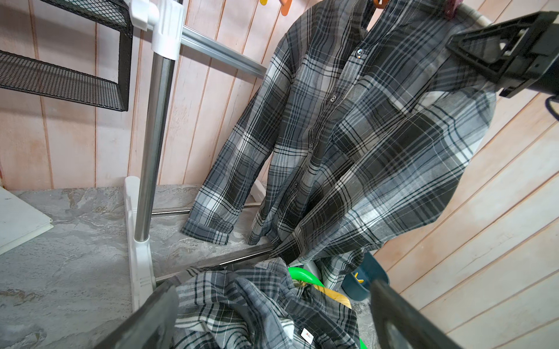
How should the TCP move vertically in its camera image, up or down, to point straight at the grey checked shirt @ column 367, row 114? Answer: up
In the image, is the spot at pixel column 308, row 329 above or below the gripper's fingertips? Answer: below
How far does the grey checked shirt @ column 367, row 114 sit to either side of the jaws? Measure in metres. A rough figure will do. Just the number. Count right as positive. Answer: +0.16
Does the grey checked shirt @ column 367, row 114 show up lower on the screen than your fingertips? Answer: no
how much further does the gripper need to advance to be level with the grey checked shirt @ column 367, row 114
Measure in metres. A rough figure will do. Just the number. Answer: 0.29
